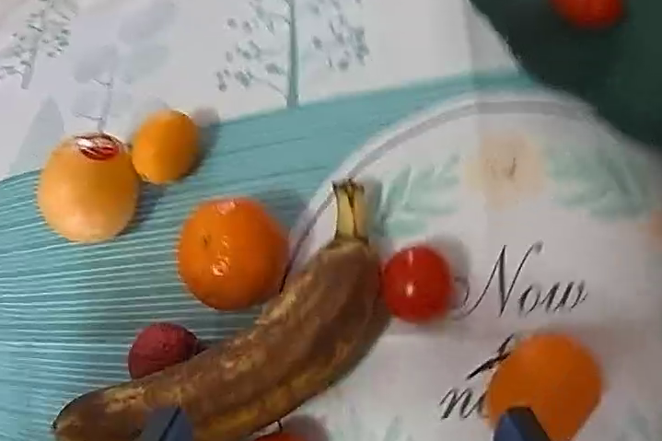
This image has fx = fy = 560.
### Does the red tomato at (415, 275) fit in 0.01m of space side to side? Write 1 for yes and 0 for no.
0

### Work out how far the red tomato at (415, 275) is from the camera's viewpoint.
Approximately 20cm.

